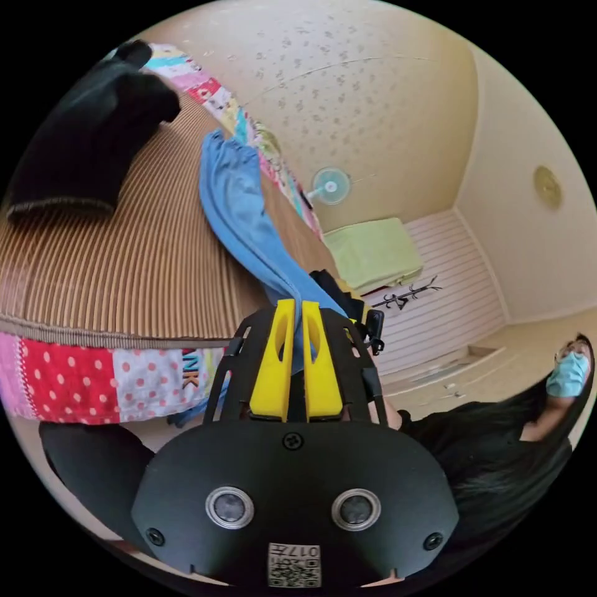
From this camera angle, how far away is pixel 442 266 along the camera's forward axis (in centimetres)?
223.9

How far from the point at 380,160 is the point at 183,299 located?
2.197 m

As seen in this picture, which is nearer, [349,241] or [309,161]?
[309,161]

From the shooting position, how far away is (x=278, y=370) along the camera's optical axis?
0.075 m

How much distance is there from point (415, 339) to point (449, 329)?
1.990 feet

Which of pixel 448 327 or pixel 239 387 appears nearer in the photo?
pixel 239 387

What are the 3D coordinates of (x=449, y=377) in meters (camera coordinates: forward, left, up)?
(1.363, -1.558, -0.755)

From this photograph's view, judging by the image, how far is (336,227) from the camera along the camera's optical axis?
2.432 meters

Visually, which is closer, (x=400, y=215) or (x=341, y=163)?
(x=341, y=163)

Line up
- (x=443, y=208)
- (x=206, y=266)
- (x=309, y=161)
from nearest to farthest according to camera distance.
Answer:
1. (x=206, y=266)
2. (x=309, y=161)
3. (x=443, y=208)

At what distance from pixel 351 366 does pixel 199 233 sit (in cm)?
31.6

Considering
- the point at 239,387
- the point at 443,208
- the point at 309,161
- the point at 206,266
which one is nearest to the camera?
the point at 239,387

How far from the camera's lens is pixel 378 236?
2.289m

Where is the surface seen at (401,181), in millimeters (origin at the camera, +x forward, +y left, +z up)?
(1686, -1270, 1568)

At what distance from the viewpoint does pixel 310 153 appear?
125.6 centimetres

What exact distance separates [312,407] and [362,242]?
2619 mm

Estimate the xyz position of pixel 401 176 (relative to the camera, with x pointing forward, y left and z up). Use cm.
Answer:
(159.4, -122.5, 158.2)

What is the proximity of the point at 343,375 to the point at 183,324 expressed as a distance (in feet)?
0.678

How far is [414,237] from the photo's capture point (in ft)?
8.048

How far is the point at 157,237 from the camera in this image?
0.183 metres

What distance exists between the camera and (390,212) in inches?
88.58

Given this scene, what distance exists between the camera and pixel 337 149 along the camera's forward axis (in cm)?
124.7

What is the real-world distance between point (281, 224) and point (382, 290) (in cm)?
226.5
